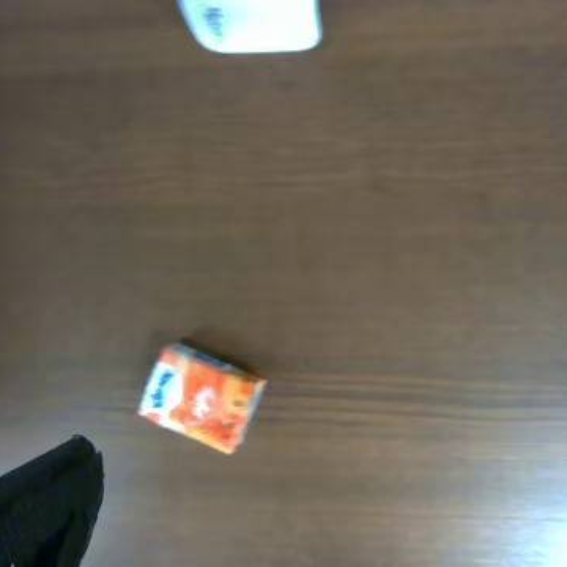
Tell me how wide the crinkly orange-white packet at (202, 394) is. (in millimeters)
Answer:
78 mm.
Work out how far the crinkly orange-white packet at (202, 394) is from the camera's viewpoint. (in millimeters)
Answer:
355 mm.
